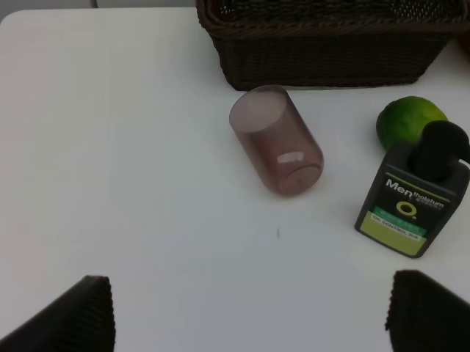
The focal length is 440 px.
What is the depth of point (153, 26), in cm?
60.3
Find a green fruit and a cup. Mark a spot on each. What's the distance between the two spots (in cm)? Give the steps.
Green fruit: at (409, 119), depth ≈ 44.0 cm
Cup: at (277, 140), depth ≈ 40.9 cm
Difference across the image ≈ 13.4 cm
Depth difference = 44.0 - 40.9 = 3.1 cm
Straight-line distance = sqrt(difference across the image^2 + depth difference^2) = sqrt(13.4^2 + 3.1^2) = 13.8 cm
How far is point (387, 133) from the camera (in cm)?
45.8
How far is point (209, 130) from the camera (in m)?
0.497
